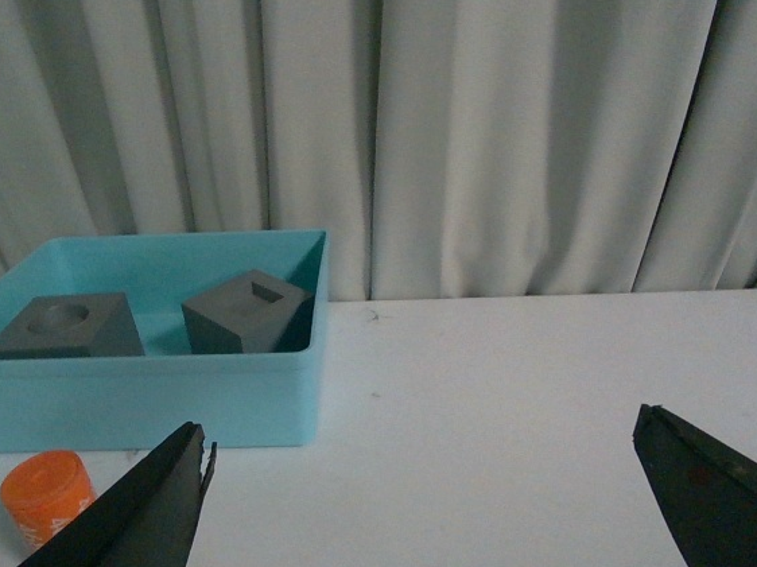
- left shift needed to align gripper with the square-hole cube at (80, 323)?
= Yes
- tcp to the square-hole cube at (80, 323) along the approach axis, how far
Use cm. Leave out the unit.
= 31.9
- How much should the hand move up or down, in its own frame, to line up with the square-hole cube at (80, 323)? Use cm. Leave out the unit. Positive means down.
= 17.6
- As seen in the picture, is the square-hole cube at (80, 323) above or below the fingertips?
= Above
